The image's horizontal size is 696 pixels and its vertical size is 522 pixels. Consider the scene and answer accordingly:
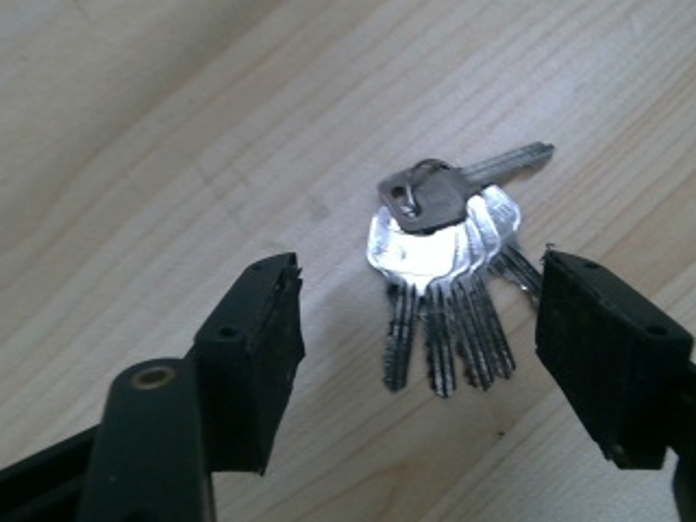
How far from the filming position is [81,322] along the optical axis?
13.9 cm

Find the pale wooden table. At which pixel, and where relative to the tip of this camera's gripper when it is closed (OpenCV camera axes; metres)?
(75,131), offset (-0.099, -0.046, 0.035)

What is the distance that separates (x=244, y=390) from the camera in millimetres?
71

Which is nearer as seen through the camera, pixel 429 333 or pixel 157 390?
pixel 157 390

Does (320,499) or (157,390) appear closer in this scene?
(157,390)

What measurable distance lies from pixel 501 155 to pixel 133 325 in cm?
11.6

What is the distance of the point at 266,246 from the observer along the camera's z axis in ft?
0.450

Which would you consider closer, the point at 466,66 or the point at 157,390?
the point at 157,390

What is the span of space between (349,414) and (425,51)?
10.8 cm

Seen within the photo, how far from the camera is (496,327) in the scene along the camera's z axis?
127 mm

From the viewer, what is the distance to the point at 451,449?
0.125 m

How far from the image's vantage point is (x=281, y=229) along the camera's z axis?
137 millimetres

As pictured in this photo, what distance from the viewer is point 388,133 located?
0.138 metres

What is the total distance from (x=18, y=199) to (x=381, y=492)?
13.6cm

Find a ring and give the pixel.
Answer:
(444, 270)

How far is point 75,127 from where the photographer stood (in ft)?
0.481

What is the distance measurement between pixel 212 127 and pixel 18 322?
80 mm

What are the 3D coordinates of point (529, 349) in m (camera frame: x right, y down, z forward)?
(0.050, 0.024, 0.127)

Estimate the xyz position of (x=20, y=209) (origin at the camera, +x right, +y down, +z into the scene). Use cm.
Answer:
(-9.8, -1.5, 14.5)
